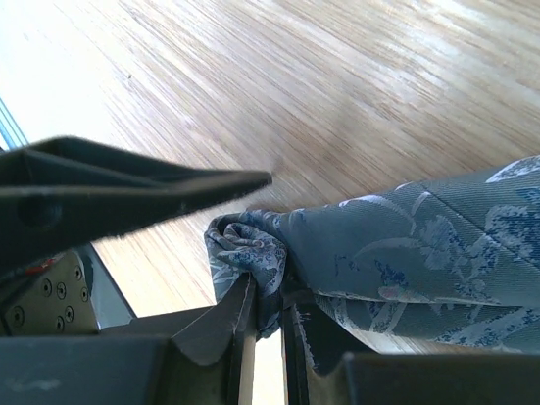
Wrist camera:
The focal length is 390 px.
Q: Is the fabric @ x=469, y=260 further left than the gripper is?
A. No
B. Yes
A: A. No
